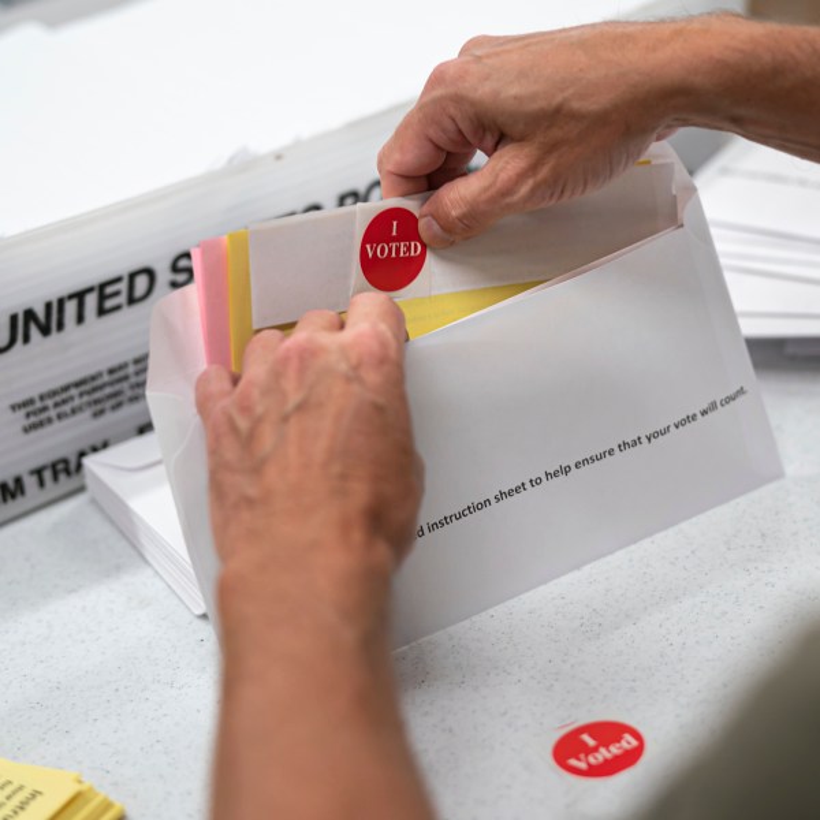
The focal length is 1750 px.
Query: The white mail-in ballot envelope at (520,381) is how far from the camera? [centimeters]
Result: 69.4cm
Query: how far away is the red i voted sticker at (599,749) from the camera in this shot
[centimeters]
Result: 63.0cm
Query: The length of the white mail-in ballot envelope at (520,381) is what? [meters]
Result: 0.240m
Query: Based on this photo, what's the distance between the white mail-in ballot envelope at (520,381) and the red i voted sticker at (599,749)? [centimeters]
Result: 14.9cm
